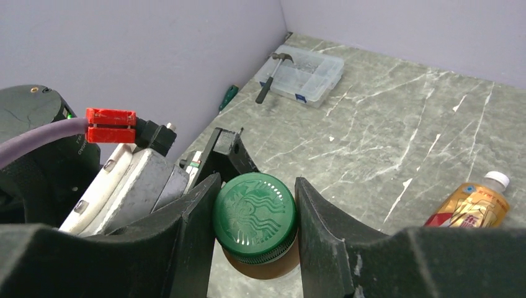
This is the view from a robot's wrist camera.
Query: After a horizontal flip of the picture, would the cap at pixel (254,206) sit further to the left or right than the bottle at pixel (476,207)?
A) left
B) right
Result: B)
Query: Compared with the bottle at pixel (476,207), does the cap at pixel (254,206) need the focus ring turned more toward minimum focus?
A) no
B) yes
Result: B)
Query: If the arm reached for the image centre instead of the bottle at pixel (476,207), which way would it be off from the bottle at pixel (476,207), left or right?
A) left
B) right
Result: A)
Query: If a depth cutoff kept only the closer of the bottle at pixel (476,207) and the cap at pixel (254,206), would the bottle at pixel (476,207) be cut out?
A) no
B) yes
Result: B)
